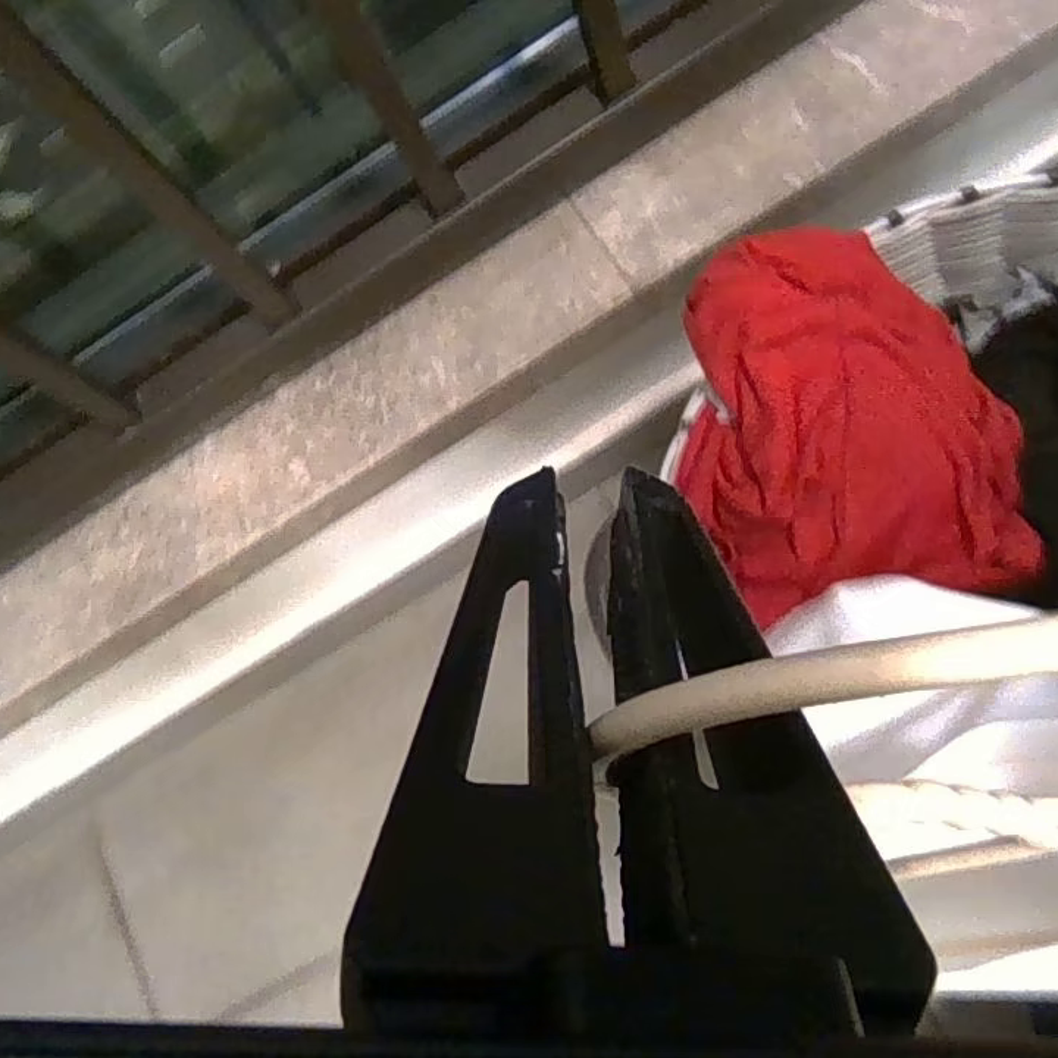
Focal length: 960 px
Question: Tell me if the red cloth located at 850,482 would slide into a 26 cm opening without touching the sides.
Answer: Yes

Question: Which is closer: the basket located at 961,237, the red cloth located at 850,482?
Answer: The red cloth

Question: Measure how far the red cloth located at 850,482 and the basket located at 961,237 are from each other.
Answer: 7.4 in

